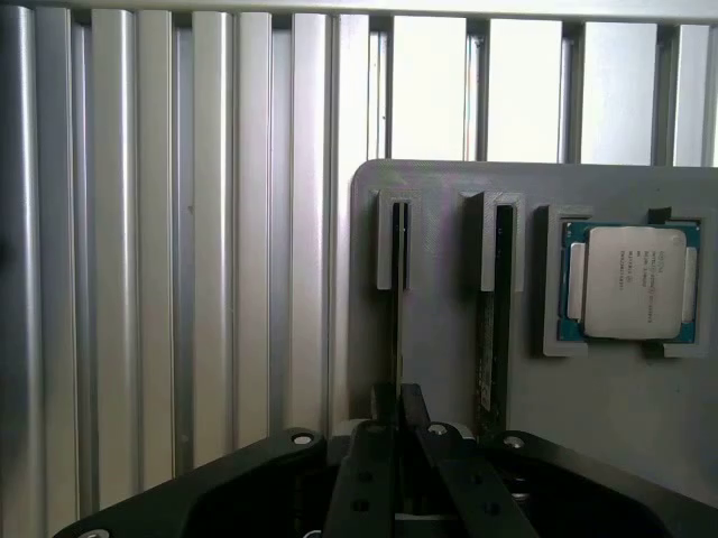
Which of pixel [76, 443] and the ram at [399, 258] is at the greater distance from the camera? pixel [76, 443]
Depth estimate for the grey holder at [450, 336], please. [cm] 17.4 centimetres
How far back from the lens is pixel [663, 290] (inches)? 6.3 inches
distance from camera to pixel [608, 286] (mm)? 160 millimetres
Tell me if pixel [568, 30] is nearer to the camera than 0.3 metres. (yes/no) yes
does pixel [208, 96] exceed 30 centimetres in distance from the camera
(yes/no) no
